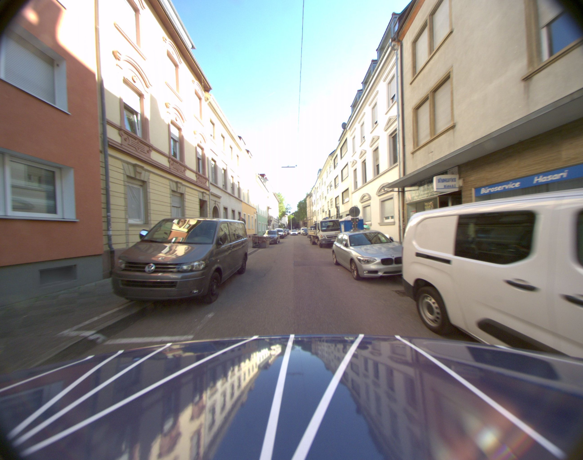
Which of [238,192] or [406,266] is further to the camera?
[238,192]

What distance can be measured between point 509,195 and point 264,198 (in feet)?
128

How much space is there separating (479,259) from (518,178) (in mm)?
3948

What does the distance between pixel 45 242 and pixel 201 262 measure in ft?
13.1

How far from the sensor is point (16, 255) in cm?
426

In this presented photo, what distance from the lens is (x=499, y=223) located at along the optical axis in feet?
6.40

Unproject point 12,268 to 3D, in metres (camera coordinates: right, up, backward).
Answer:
(-5.74, -0.73, -4.20)

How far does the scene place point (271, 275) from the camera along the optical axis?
7.62 meters

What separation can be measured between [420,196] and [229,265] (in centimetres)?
908

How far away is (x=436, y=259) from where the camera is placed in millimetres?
2747

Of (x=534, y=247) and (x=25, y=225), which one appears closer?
(x=534, y=247)

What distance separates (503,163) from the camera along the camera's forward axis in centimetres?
575

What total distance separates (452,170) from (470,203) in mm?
1417

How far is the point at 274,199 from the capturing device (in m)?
63.1

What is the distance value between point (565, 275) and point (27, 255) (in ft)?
27.0

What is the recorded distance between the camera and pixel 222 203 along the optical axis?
16.9 m

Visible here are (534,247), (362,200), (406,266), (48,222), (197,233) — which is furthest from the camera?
(362,200)

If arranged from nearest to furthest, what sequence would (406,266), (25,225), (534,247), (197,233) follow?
(534,247)
(406,266)
(25,225)
(197,233)

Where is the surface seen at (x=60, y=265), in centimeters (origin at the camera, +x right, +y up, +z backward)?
(-576, -83, -508)

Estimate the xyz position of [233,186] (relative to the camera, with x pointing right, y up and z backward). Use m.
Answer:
(-5.88, 4.52, -20.44)

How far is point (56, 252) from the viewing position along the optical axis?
4965mm

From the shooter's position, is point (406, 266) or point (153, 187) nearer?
point (406, 266)

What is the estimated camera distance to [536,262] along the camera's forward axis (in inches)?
62.5
